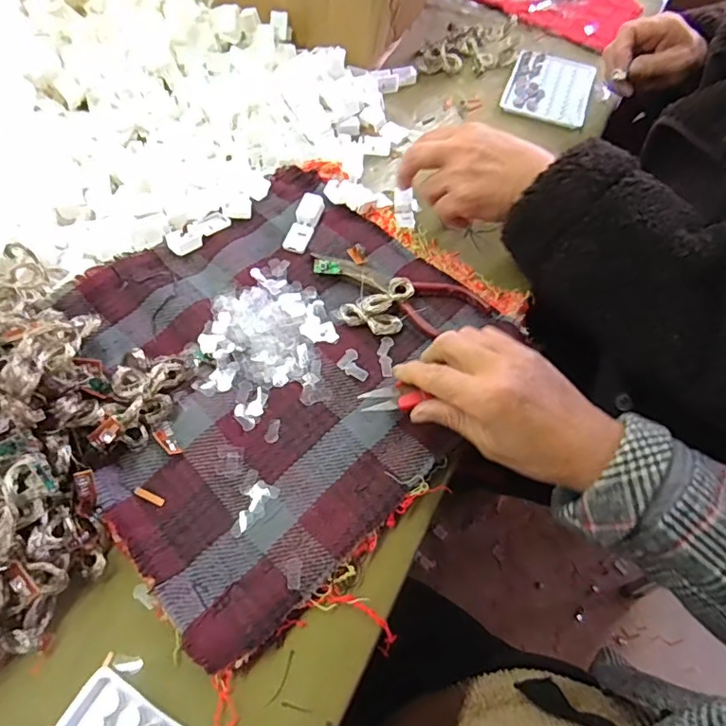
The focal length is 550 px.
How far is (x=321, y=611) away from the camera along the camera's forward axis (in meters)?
0.339

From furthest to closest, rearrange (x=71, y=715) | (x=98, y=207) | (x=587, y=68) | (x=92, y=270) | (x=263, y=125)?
(x=587, y=68)
(x=263, y=125)
(x=98, y=207)
(x=92, y=270)
(x=71, y=715)

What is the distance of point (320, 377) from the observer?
406 millimetres

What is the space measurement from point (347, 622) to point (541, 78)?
24.86 inches

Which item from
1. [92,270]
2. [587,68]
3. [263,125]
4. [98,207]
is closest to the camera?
[92,270]

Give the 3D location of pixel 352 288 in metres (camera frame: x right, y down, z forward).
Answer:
(-0.009, -0.061, 0.449)

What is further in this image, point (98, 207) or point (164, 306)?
point (98, 207)

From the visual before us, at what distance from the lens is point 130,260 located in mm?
438

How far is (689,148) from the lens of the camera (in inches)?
20.12

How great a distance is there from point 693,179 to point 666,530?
36.8 cm

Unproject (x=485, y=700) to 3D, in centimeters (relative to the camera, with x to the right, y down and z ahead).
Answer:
(10.1, 27.8, 45.1)

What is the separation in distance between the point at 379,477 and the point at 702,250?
26.6 centimetres

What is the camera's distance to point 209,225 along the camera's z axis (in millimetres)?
471

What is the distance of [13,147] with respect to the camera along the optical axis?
47.9 cm

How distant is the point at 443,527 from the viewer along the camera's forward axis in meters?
1.127

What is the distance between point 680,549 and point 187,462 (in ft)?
1.015

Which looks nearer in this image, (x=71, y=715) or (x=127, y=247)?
(x=71, y=715)

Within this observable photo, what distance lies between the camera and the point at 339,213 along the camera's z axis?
1.612 ft

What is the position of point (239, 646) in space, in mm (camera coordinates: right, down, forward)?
(-71, 163, 314)

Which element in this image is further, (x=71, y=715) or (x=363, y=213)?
(x=363, y=213)

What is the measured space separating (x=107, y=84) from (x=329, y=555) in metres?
0.514

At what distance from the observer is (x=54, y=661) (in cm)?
32.0

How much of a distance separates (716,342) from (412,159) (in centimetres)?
27.0
